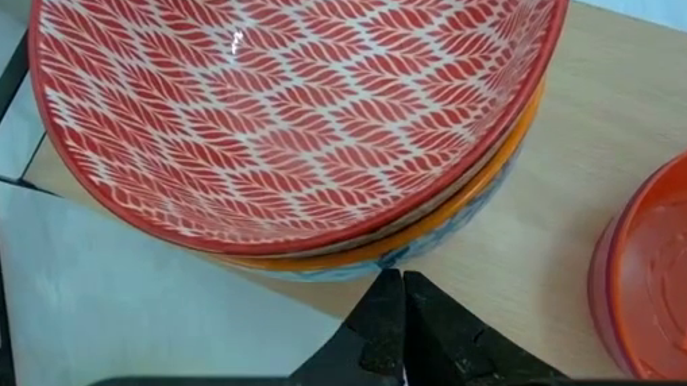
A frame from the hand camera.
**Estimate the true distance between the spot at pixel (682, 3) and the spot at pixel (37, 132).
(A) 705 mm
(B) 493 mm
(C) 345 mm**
B

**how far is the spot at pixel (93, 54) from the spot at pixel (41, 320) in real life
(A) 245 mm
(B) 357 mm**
B

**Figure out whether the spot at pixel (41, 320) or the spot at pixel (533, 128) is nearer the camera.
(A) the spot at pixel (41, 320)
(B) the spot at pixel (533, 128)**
B

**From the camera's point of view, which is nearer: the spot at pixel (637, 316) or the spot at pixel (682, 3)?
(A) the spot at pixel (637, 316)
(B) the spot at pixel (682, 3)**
A

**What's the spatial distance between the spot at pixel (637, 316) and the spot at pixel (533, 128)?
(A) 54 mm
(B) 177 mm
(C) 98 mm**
C

